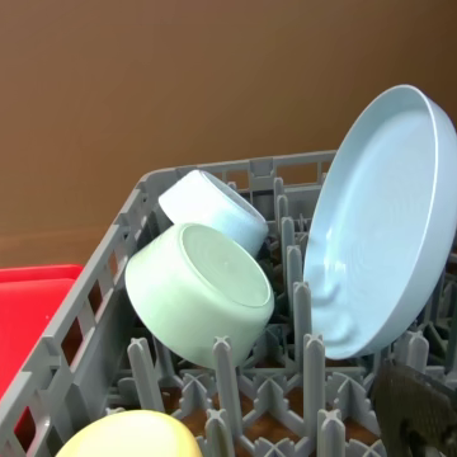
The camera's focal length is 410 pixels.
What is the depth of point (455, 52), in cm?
51.6
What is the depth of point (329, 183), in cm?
36.9
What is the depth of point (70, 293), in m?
0.304
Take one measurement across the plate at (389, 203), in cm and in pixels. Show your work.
Physical size: about 16.7 cm
Edges: (351, 355), (417, 89)
Size in pixels = sqrt((417 - 351)^2 + (355 - 89)^2) = 274 px
